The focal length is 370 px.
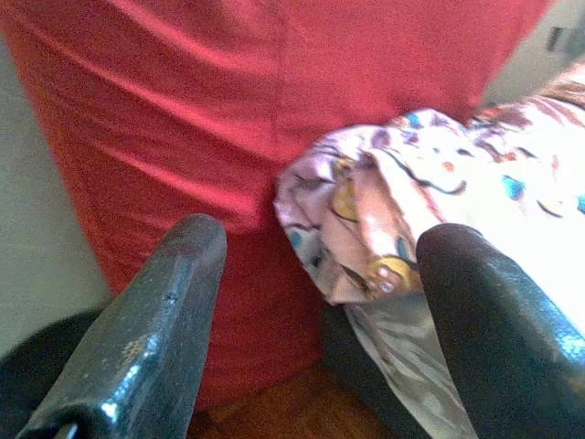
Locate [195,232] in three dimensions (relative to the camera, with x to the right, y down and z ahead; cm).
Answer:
(-2.4, 0.3, 8.8)

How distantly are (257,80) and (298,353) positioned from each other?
0.620 m

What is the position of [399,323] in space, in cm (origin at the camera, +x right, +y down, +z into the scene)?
(15.8, 15.5, 56.2)

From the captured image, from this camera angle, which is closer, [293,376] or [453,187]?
[453,187]

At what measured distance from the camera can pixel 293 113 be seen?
56.6 cm

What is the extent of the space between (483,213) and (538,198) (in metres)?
0.109

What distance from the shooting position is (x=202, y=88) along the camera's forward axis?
1.413 ft

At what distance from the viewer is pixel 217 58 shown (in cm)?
41.6

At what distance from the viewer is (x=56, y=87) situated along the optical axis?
14.76 inches

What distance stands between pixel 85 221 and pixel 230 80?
287 mm

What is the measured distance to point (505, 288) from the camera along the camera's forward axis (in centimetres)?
6.7

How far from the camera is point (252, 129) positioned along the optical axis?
527 mm

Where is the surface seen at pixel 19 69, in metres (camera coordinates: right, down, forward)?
(-0.276, -0.152, 0.368)

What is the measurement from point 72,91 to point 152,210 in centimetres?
18.5

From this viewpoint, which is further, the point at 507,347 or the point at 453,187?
the point at 453,187

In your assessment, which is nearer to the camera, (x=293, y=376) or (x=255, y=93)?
(x=255, y=93)

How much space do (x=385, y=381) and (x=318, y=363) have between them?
0.891 feet

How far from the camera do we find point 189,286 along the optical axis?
0.069 metres

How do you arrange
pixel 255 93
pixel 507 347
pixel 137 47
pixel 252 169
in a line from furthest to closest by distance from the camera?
pixel 252 169
pixel 255 93
pixel 137 47
pixel 507 347

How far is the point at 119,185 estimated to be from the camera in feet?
1.545

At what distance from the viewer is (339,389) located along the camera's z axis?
865mm

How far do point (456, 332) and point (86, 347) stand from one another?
73 millimetres

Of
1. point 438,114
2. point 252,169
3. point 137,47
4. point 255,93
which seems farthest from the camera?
point 438,114
